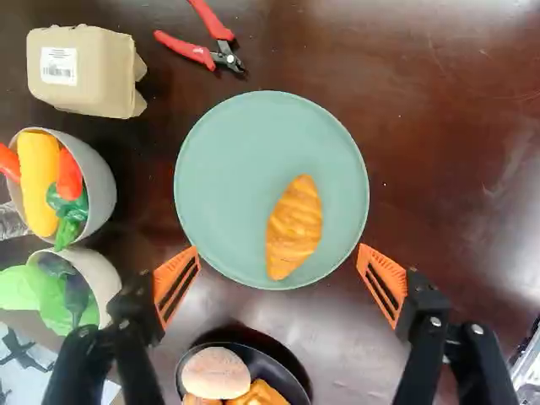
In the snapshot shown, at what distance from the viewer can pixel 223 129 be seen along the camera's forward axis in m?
0.254

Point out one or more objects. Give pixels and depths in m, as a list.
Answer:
- dark plate (294, 380): 0.326 m
- beige carton (83, 71): 0.216 m
- croissant (294, 229): 0.231 m
- green plate (224, 159): 0.266 m

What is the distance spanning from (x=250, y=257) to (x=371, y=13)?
1.056 ft

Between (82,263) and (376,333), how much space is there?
0.451 meters

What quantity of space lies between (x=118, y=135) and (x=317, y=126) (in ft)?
0.971

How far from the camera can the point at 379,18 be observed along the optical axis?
20.8 cm

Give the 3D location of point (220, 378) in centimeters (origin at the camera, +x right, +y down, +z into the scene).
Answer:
(-8.5, 25.6, 30.1)

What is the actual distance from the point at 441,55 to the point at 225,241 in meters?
0.335

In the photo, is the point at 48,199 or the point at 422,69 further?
the point at 48,199

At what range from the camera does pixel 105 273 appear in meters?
0.322

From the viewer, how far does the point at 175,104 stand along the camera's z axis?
0.274 m

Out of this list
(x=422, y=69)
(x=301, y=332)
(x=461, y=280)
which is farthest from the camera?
(x=301, y=332)

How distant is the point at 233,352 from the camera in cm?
33.5

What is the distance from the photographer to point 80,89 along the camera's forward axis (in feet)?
0.728

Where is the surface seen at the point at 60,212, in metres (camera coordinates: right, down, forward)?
(-0.289, 0.003, 0.261)

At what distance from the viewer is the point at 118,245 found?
13.74 inches

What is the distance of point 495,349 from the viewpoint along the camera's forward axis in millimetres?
88
